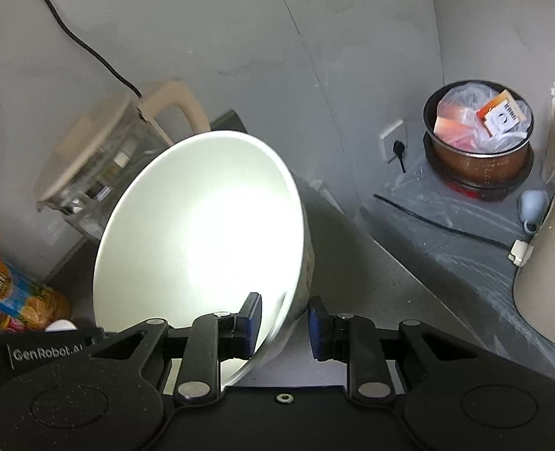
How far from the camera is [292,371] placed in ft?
0.796

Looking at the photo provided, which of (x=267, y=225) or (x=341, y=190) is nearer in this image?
(x=267, y=225)

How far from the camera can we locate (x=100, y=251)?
16.4 centimetres

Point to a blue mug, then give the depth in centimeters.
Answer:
(532, 206), 39.6 centimeters

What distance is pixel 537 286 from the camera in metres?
0.292

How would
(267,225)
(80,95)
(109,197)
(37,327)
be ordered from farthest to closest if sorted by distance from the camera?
(37,327), (80,95), (109,197), (267,225)

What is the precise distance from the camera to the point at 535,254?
0.989 ft

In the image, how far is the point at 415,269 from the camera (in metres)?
0.517

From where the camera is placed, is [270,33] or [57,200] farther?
[270,33]

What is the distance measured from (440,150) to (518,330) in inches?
13.58

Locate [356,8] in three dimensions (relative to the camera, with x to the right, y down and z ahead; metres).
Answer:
(0.140, -0.392, 0.434)

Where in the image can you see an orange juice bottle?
[0,285]

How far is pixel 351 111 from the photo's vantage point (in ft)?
1.886

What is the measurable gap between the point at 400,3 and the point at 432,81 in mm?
245

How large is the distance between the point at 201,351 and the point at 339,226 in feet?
0.831

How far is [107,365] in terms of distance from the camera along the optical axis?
5.9 centimetres

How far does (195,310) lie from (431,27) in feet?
2.452

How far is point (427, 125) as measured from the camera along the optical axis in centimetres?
49.1

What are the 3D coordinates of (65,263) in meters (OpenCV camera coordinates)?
(-0.361, 0.064, 0.427)
